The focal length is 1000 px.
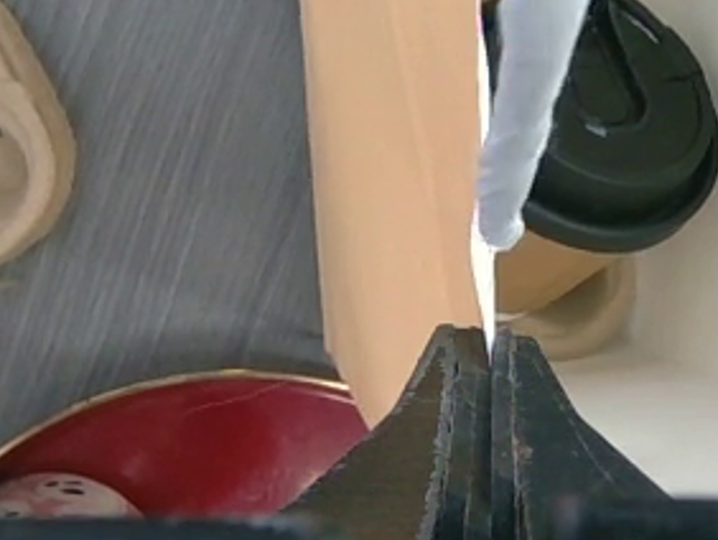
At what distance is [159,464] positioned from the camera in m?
0.411

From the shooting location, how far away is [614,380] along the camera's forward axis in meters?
0.333

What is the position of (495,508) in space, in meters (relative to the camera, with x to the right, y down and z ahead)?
(0.012, 0.020, 0.086)

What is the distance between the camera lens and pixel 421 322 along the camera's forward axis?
169 mm

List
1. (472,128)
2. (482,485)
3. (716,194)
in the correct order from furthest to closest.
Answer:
(716,194) → (472,128) → (482,485)

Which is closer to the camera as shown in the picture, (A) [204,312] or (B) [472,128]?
(B) [472,128]

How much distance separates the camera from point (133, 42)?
40.2 centimetres

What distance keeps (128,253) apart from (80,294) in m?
0.025

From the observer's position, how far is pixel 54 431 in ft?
1.327

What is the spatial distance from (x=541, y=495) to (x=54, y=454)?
0.353 metres

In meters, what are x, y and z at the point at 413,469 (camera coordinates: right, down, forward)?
(0.005, 0.018, 0.092)

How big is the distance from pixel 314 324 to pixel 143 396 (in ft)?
0.229

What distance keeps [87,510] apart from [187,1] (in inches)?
7.71

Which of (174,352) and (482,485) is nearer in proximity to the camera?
(482,485)

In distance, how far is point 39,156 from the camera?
0.346 metres

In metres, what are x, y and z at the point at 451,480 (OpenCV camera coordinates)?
(0.008, 0.018, 0.089)

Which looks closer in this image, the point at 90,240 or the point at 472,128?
the point at 472,128

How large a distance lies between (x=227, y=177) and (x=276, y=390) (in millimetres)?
86

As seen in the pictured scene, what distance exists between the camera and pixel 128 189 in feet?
1.343

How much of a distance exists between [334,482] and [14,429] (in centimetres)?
36.0

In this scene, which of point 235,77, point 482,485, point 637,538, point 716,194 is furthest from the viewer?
point 235,77

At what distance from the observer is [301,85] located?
1.317 ft

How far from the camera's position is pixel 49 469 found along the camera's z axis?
41.0 centimetres
